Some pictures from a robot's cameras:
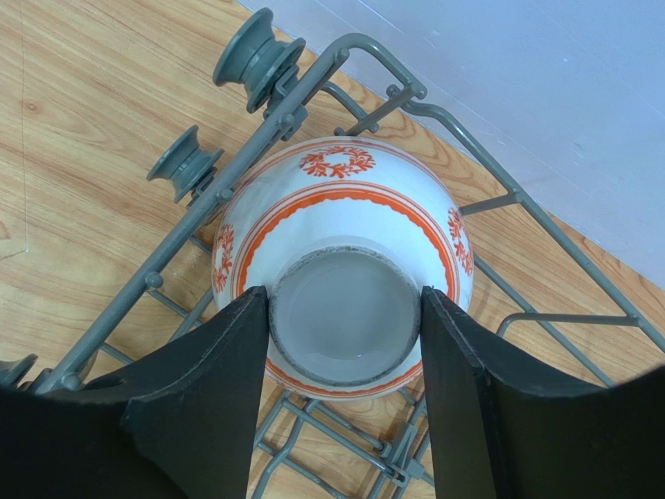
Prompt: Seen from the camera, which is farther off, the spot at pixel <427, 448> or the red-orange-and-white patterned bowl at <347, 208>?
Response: The spot at pixel <427, 448>.

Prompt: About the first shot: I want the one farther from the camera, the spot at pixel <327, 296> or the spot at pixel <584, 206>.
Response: The spot at pixel <584, 206>.

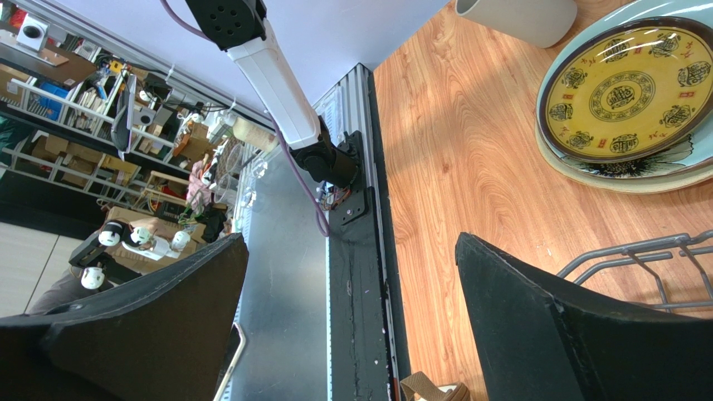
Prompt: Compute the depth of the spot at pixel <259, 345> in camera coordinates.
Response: 767 mm.

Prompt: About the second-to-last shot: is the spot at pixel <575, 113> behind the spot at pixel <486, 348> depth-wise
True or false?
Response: True.

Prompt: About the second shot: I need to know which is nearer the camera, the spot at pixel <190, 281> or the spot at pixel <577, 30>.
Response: The spot at pixel <190, 281>.

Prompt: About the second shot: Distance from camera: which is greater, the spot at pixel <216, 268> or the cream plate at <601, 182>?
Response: The cream plate at <601, 182>.

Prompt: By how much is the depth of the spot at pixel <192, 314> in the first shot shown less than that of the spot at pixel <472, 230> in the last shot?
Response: 272 mm.

